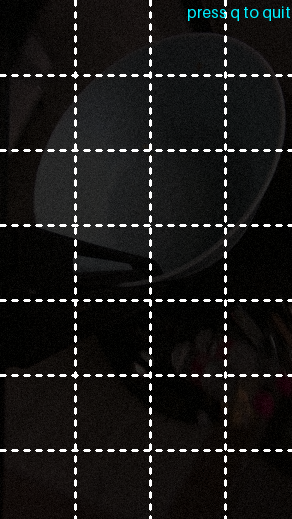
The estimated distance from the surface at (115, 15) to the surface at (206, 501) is 221 cm.
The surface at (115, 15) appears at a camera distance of 89 cm.
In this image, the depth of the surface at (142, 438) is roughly 111 cm.
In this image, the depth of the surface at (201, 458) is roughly 134 cm.
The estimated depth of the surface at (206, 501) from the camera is 137 cm.
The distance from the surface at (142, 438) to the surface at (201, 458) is 45 cm.
